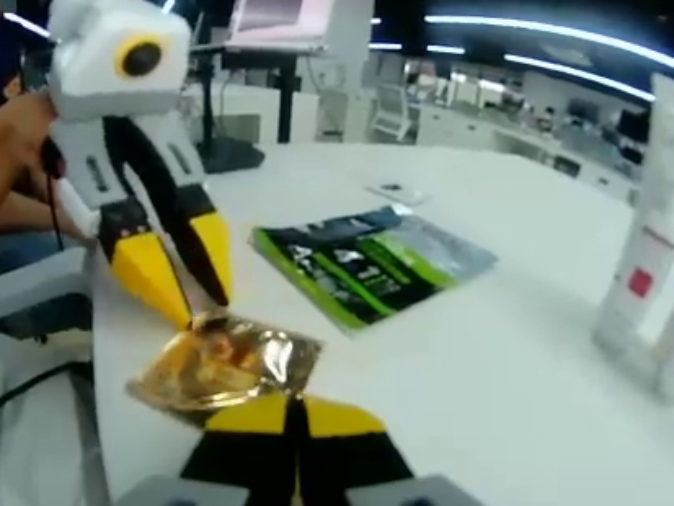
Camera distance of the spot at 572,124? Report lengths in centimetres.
396 centimetres

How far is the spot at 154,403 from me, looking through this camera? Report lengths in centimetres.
11 centimetres

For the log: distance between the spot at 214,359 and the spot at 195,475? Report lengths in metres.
0.08 metres

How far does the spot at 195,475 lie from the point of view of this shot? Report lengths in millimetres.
59 millimetres

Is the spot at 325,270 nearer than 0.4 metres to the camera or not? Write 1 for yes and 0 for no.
1

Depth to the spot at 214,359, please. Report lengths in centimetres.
14 centimetres

